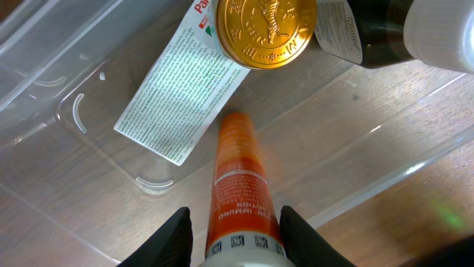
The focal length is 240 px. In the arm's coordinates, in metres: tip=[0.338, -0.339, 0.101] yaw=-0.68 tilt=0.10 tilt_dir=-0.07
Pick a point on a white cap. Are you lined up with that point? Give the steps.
White cap: at (438, 29)
Where the gripper would land: (225, 126)
Error right in the picture ≈ 0.061 m
Error up in the picture ≈ 0.069 m
Picture right, in the arm's axes = (cos(yaw), sin(yaw)) = (cos(-0.68), sin(-0.68)) = (0.778, -0.629)
Picture up, in the arm's axes = (-sin(yaw), cos(yaw)) = (0.629, 0.778)
Move = error right × picture right + error up × picture up = 0.061 × (0.778, -0.629) + 0.069 × (0.629, 0.778) = (0.091, 0.015) m
Target = tip + move = (0.338, -0.339) + (0.091, 0.015) = (0.429, -0.324) m
Length of the move = √(0.091² + 0.015²) = 0.092 m
Lined up (within 0.02 m)? 0.092 ≥ 0.02, so no
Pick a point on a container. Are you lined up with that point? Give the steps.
Container: at (361, 123)
Where the gripper would land: (225, 126)
Error right in the picture ≈ 0.118 m
Error up in the picture ≈ -0.004 m
Picture right, in the arm's axes = (cos(yaw), sin(yaw)) = (cos(-0.68), sin(-0.68)) = (0.778, -0.629)
Picture up, in the arm's axes = (-sin(yaw), cos(yaw)) = (0.629, 0.778)
Move = error right × picture right + error up × picture up = 0.118 × (0.778, -0.629) + (-0.004) × (0.629, 0.778) = (0.089, -0.077) m
Target = tip + move = (0.338, -0.339) + (0.089, -0.077) = (0.427, -0.416) m
Length of the move = √(0.089² + (-0.077)²) = 0.118 m
Lined up (within 0.02 m)? 0.118 ≥ 0.02, so no
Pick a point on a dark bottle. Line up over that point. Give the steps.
Dark bottle: at (379, 33)
Where the gripper would land: (225, 126)
Error right in the picture ≈ 0.062 m
Error up in the picture ≈ 0.068 m
Picture right, in the arm's axes = (cos(yaw), sin(yaw)) = (cos(-0.68), sin(-0.68)) = (0.778, -0.629)
Picture up, in the arm's axes = (-sin(yaw), cos(yaw)) = (0.629, 0.778)
Move = error right × picture right + error up × picture up = 0.062 × (0.778, -0.629) + 0.068 × (0.629, 0.778) = (0.091, 0.014) m
Target = tip + move = (0.338, -0.339) + (0.091, 0.014) = (0.429, -0.325) m
Length of the move = √(0.091² + 0.014²) = 0.092 m
Lined up before the move (within 0.02 m)? 0.092 ≥ 0.02, so no
